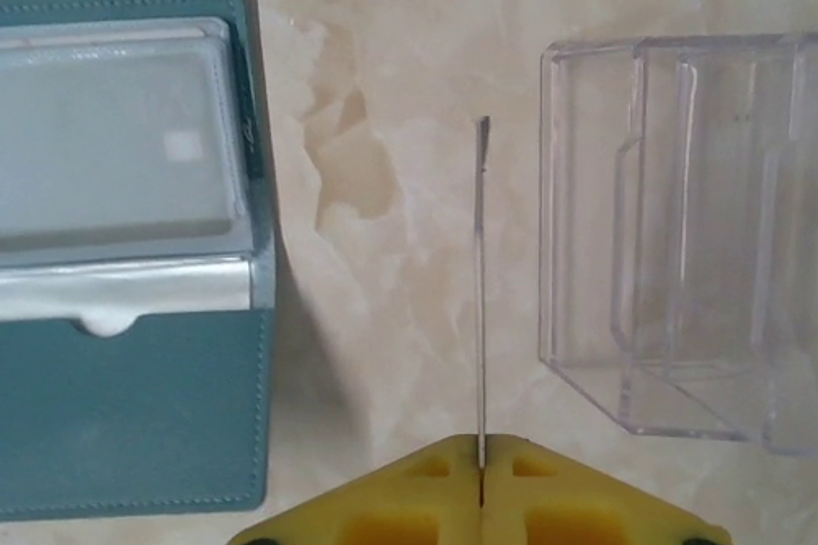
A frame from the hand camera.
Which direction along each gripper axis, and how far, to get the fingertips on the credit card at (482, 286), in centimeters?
0.1 cm to the right / 3.6 cm down / 11.2 cm forward
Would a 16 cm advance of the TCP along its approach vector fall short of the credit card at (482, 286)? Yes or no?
no
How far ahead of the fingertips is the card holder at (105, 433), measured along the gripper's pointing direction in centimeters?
7.4 cm
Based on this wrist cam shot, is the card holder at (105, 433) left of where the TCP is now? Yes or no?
yes
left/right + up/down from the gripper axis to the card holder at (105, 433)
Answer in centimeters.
11.1 cm to the left / 6.4 cm down
